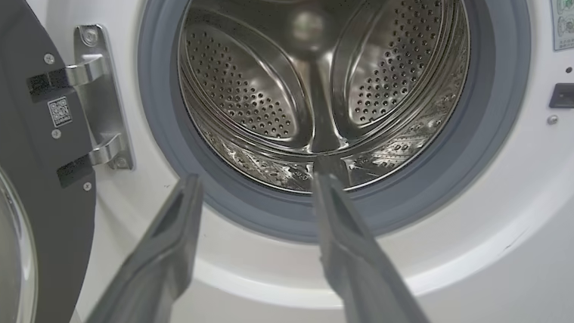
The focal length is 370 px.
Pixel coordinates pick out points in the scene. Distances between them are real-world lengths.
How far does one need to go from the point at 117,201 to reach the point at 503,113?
386mm

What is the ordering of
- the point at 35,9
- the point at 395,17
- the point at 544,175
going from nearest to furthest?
the point at 35,9
the point at 544,175
the point at 395,17

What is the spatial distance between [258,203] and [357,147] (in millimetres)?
411

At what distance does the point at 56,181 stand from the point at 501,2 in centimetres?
38.2

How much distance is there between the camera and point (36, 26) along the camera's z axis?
0.256m

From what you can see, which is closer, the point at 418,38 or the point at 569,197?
the point at 569,197

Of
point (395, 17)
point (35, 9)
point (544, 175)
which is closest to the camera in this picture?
point (35, 9)

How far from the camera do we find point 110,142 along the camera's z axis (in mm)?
343

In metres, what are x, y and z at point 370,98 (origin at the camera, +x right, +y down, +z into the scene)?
(0.164, -0.124, 0.753)

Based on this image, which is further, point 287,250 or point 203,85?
point 203,85

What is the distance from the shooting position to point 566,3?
299mm

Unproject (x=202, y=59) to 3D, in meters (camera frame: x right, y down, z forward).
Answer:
(-0.166, -0.198, 0.718)

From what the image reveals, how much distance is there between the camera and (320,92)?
0.740 meters

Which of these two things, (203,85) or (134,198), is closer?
(134,198)

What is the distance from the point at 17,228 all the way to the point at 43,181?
4.00 inches

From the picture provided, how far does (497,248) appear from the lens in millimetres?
399

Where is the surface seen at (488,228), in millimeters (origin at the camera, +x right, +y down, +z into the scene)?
(210, 70, 404)

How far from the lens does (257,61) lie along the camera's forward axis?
706mm

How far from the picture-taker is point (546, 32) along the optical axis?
31.1 cm

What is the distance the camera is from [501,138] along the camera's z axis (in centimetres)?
35.4

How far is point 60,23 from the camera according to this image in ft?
0.999

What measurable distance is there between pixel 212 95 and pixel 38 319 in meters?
0.531

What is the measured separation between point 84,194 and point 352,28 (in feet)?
1.782
